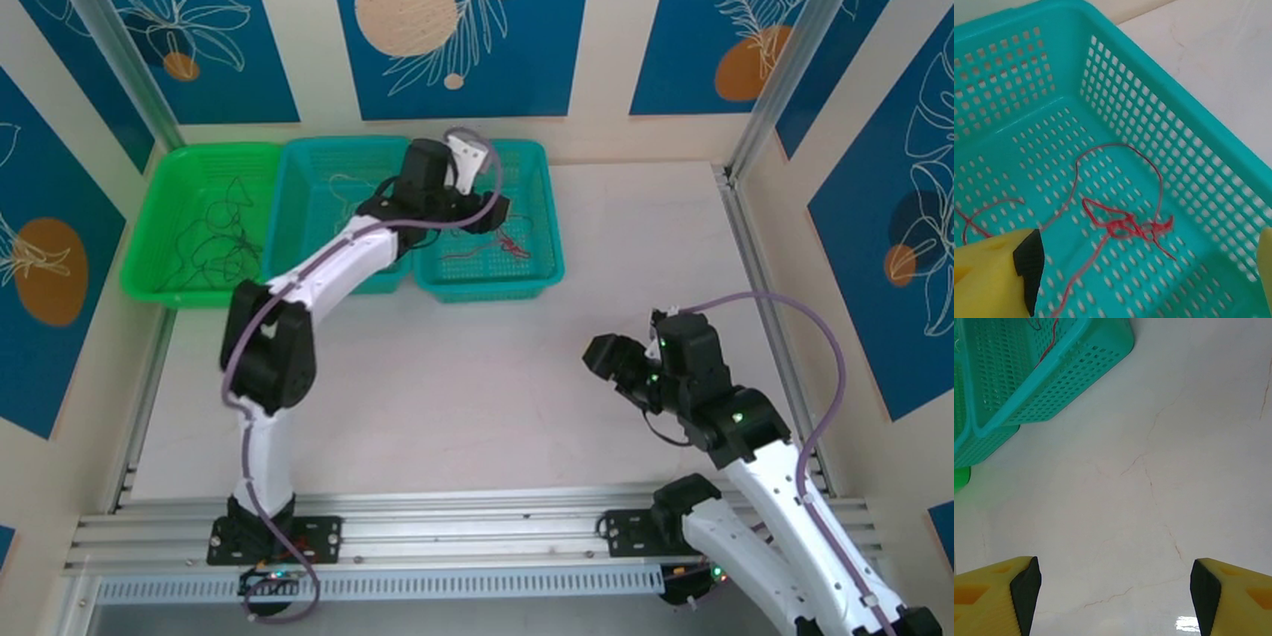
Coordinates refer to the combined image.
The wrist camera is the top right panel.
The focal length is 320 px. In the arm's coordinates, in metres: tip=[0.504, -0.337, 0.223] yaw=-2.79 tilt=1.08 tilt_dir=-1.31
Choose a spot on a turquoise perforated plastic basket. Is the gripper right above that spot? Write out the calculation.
Turquoise perforated plastic basket: at (1208, 169)
Going straight down, the gripper lands at: (1113, 311)
Error right in the picture ≈ 0.069 m
Error up in the picture ≈ 0.095 m
Picture right, in the arm's axes = (cos(yaw), sin(yaw)) = (cos(-2.79), sin(-2.79)) = (-0.939, -0.344)
Picture up, in the arm's axes = (-sin(yaw), cos(yaw)) = (0.344, -0.939)
Move = error right × picture right + error up × picture up = 0.069 × (-0.939, -0.344) + 0.095 × (0.344, -0.939) = (-0.032, -0.113) m
Target = tip + move = (0.504, -0.337) + (-0.032, -0.113) = (0.472, -0.450) m
Distance to move = √((-0.032)² + (-0.113)²) = 0.117 m
Lined up (within 0.02 m)? 0.117 ≥ 0.02, so no
